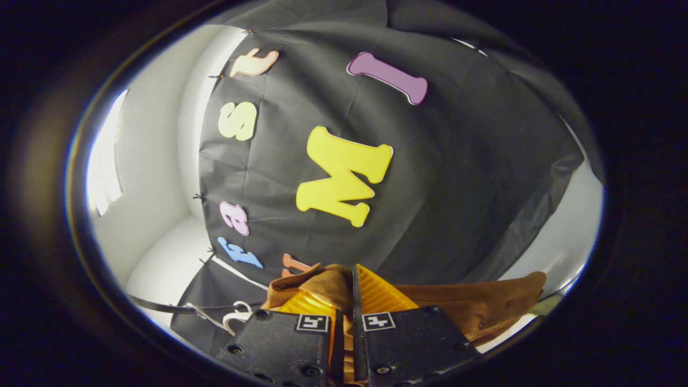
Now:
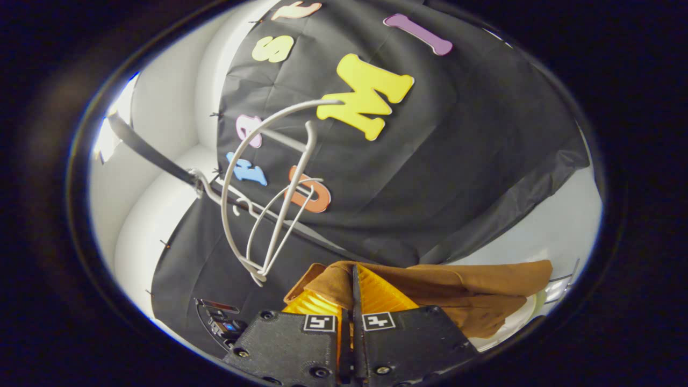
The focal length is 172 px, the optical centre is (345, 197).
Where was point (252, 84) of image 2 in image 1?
[226, 167]
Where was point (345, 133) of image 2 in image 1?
[331, 221]
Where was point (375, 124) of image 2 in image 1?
[360, 210]
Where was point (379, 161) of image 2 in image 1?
[371, 243]
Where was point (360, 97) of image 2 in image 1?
[338, 182]
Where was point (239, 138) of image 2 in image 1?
[227, 224]
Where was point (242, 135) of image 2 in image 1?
[229, 222]
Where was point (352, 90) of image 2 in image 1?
[328, 175]
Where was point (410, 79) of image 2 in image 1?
[389, 150]
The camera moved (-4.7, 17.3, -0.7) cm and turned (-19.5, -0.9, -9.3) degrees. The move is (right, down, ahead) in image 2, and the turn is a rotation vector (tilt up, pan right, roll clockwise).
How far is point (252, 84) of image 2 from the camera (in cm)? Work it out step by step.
Match in image 1: (226, 167)
Lens distortion: too large to triangulate
Estimated depth ≈ 59.0 cm
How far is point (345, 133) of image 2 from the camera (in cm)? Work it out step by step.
Match in image 1: (331, 221)
Lens distortion: too large to triangulate
Estimated depth ≈ 67.0 cm
